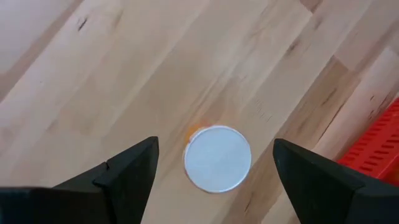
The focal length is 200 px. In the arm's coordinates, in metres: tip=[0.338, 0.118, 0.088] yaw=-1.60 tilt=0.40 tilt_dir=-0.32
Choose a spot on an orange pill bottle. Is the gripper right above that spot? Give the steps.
Orange pill bottle: at (217, 157)
Where the gripper would land: (212, 144)
Error right in the picture ≈ 0.004 m
Error up in the picture ≈ -0.009 m
Picture right, in the arm's axes = (cos(yaw), sin(yaw)) = (cos(-1.60), sin(-1.60)) = (-0.029, -1.000)
Picture up, in the arm's axes = (-sin(yaw), cos(yaw)) = (1.000, -0.029)
Move = error right · picture right + error up · picture up = 0.004 · (-0.029, -1.000) + (-0.009) · (1.000, -0.029) = (-0.009, -0.004) m
Goal = tip + move = (0.338, 0.118) + (-0.009, -0.004) = (0.329, 0.114) m
Length of the move = √((-0.009)² + (-0.004)²) = 0.010 m
Lined up (within 0.02 m)? 0.010 < 0.02, so yes
